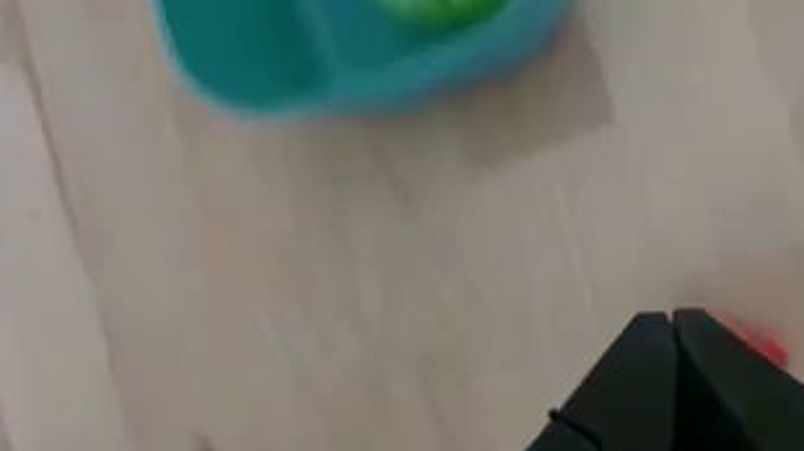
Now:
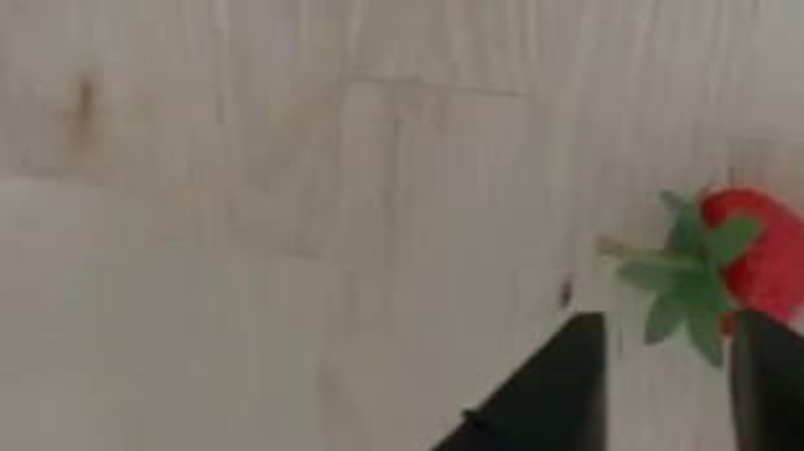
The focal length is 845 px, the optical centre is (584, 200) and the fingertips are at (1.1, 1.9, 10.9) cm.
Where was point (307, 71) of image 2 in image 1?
[354, 375]
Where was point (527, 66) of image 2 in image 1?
[501, 296]
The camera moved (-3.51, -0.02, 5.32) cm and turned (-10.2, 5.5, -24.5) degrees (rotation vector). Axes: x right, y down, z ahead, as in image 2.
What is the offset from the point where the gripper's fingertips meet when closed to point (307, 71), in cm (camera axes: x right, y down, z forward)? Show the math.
Match in image 1: (354, 375)
Lens distortion: small
Without the rotation = (354, 375) rotated by (10.2, -5.5, 24.5) degrees = (247, 99)
Parallax in x = 247 - 307 = -60 px
Pixels from centre = 247 - 584 = -337 px
Depth = (focal length * move right - pixels from centre * move ahead) / parallax = (845 * (-3.51) - (-337) * 5.32) / (-60) = (-2965.95 - (-1792.84)) / (-60) = -1173.11 / (-60) = 19.6 cm
Right of the camera = (x - centre x) * depth / focal length = (307 - 584) * 19.6 / 845 = -6.4 cm
Down from the camera = (y - centre y) * depth / focal length = (71 - 200) * 19.6 / 845 = -3.0 cm
Offset = (right, down, depth) - fingertips = (-6.4, -3.0, 19.6) - (1.1, 1.9, 10.9) = (-7.5, -4.9, 8.7) cm
Is that point where the fingertips would close? no
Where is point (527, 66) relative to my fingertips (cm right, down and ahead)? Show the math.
Match in image 1: (501, 296)
Lens distortion: small
Without the rotation = (501, 296) rotated by (10.2, -5.5, 24.5) degrees = (419, 89)
Parallax in x = 419 - 527 = -108 px
Pixels from centre = 419 - 584 = -165 px
Depth = (focal length * move right - pixels from centre * move ahead) / parallax = (845 * (-3.51) - (-165) * 5.32) / (-108) = (-2965.95 - (-877.8)) / (-108) = -2088.15 / (-108) = 19.3 cm
Right of the camera = (x - centre x) * depth / focal length = (527 - 584) * 19.3 / 845 = -1.3 cm
Down from the camera = (y - centre y) * depth / focal length = (66 - 200) * 19.3 / 845 = -3.1 cm
Offset = (right, down, depth) - fingertips = (-1.3, -3.1, 19.3) - (1.1, 1.9, 10.9) = (-2.4, -5.0, 8.4) cm
Is that point where the fingertips would close? no
